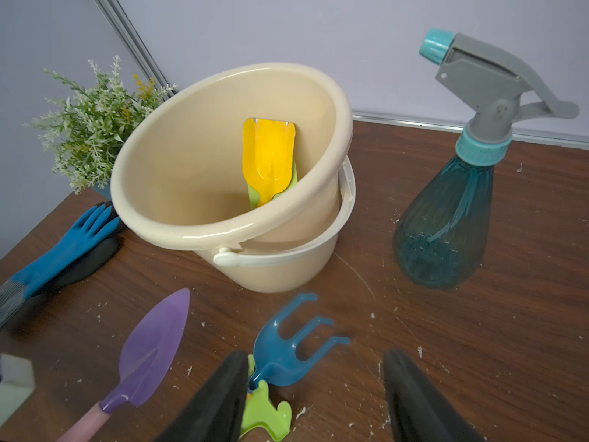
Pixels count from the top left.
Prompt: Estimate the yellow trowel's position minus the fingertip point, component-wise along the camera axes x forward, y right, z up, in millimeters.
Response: (232, -48, 127)

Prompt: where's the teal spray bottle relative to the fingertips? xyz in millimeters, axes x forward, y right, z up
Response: (130, 126, 45)

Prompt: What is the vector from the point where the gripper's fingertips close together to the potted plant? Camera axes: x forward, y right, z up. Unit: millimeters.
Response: (198, -253, 157)

